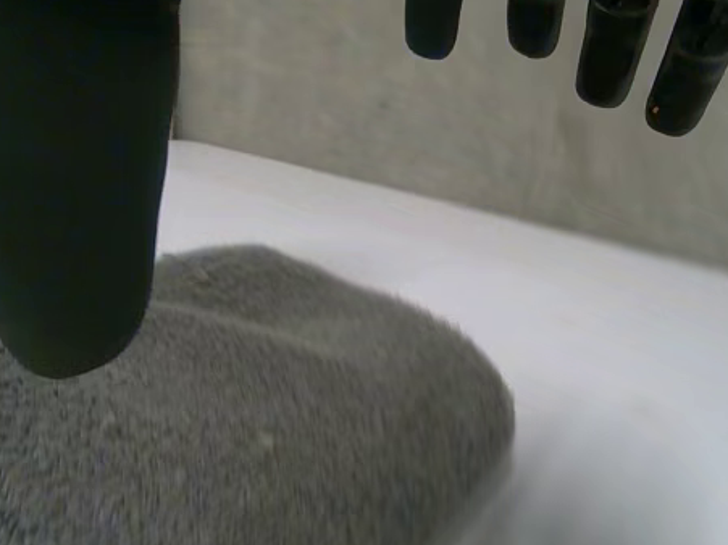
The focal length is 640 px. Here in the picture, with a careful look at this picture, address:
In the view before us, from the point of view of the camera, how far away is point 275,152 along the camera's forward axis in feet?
2.922

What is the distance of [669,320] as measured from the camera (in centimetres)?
50.4

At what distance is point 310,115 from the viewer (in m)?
0.843

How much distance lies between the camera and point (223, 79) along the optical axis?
0.911 m

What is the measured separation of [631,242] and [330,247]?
0.316 meters

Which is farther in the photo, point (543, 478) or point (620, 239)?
point (620, 239)

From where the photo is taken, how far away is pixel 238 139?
0.923 meters

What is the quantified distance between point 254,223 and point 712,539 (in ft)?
1.604

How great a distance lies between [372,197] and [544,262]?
0.793 ft

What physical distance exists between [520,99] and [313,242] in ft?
0.904

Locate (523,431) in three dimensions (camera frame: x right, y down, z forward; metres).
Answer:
(0.094, 0.093, 0.366)

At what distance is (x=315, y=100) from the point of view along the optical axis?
2.729 feet

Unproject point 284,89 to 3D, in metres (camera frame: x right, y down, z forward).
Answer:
(-0.104, -0.244, 0.856)

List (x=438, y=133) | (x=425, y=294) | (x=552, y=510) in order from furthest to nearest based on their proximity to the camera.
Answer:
(x=438, y=133) → (x=425, y=294) → (x=552, y=510)

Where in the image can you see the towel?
[173, 492]

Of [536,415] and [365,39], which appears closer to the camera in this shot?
[536,415]

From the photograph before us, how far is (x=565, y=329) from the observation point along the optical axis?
1.585 ft

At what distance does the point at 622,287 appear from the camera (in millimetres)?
561
